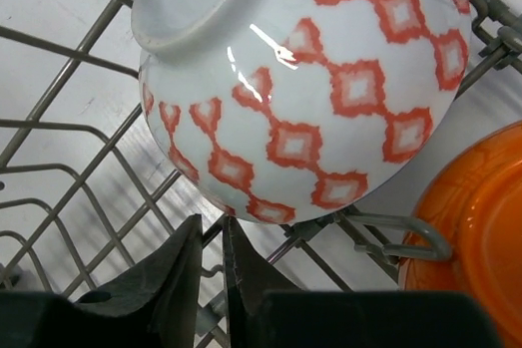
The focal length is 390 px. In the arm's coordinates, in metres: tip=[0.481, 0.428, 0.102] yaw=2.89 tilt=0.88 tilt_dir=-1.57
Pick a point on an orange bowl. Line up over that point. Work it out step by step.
Orange bowl: at (480, 202)
Going straight down, the gripper lands at: (257, 205)
Error right in the picture ≈ 0.082 m
Error up in the picture ≈ 0.014 m
Picture right, in the arm's axes = (cos(yaw), sin(yaw)) = (cos(2.89), sin(2.89)) = (-0.969, 0.249)
Picture up, in the arm's axes = (-sin(yaw), cos(yaw)) = (-0.249, -0.969)
Move = error right × picture right + error up × picture up = 0.082 × (-0.969, 0.249) + 0.014 × (-0.249, -0.969) = (-0.083, 0.007) m
New position = tip + move = (0.481, 0.428) + (-0.083, 0.007) = (0.398, 0.435) m
Length of the move = √((-0.083)² + 0.007²) = 0.083 m
Lined up already (within 0.02 m)? 0.083 ≥ 0.02, so no
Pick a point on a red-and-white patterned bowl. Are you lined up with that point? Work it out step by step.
Red-and-white patterned bowl: at (302, 63)
Going straight down, the gripper lands at: (257, 205)
Error right in the picture ≈ 0.040 m
Error up in the picture ≈ 0.046 m
Picture right, in the arm's axes = (cos(yaw), sin(yaw)) = (cos(2.89), sin(2.89)) = (-0.969, 0.249)
Picture up, in the arm's axes = (-sin(yaw), cos(yaw)) = (-0.249, -0.969)
Move = error right × picture right + error up × picture up = 0.040 × (-0.969, 0.249) + 0.046 × (-0.249, -0.969) = (-0.050, -0.035) m
New position = tip + move = (0.481, 0.428) + (-0.050, -0.035) = (0.431, 0.393) m
Length of the move = √((-0.050)² + (-0.035)²) = 0.061 m
Lined up (within 0.02 m)? 0.061 ≥ 0.02, so no
